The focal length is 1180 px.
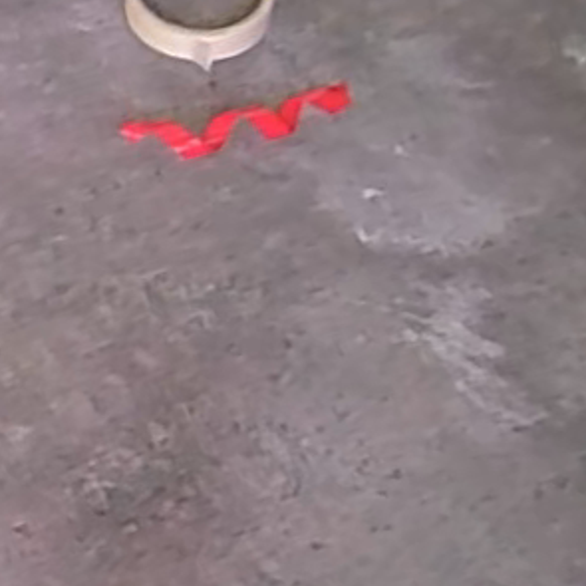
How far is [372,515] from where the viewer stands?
1.776ft

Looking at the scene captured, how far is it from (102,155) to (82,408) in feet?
0.531

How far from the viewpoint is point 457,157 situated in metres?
0.684

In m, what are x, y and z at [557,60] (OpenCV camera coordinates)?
(0.157, -0.139, 0.739)

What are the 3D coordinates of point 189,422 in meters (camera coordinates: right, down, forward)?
(-0.049, 0.061, 0.553)

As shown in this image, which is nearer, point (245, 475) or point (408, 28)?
point (245, 475)

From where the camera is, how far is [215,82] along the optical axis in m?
0.694

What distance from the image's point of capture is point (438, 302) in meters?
0.618

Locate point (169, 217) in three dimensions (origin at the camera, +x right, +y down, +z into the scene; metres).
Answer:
(-0.066, -0.040, 0.625)

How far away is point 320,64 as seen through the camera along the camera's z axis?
712 mm

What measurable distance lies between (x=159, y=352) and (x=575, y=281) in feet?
0.736

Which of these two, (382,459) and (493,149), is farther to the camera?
(493,149)

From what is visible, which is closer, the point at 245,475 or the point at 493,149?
the point at 245,475

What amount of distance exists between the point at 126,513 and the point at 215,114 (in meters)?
0.249

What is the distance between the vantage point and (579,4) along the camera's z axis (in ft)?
2.573

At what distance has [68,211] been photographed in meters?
0.616

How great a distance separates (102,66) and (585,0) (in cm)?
31.5

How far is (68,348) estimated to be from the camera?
0.566 meters

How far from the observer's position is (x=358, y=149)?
673 millimetres

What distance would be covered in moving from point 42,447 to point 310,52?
0.310 metres

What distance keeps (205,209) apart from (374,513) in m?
0.191
